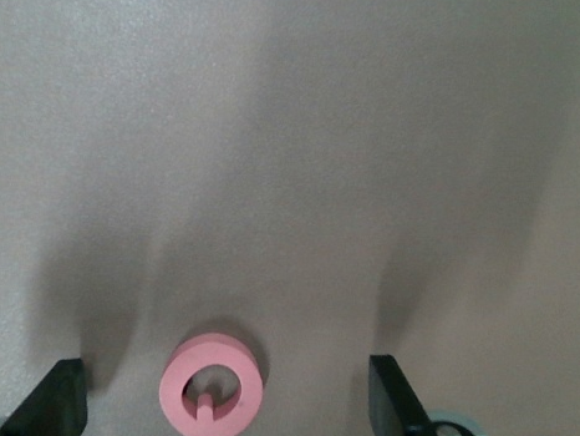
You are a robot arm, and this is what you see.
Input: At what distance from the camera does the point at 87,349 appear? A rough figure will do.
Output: 15 cm
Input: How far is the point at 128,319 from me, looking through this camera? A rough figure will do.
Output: 15 cm
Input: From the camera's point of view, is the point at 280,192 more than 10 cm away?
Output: yes
